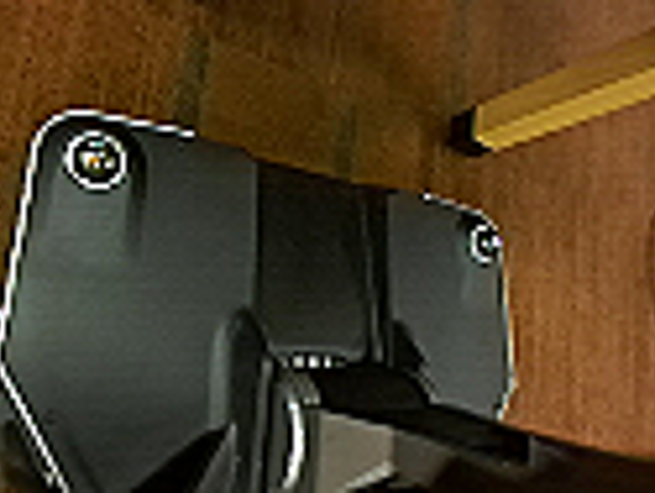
If you measured from the camera, would the spot at pixel column 102, row 243 or the spot at pixel column 358, row 322 be closer?
The spot at pixel column 102, row 243.
Distance of the spot at pixel column 290, row 118 from the lens? Answer in inches.
36.0 in.
How far is it from the spot at pixel column 290, row 118 over to the spot at pixel column 599, row 201? Answer in inches.
The distance is about 41.9 in.
Is the spot at pixel column 55, row 44 nearer the camera than the spot at pixel column 254, row 458 is? Write 1 for yes and 0 for no.
0
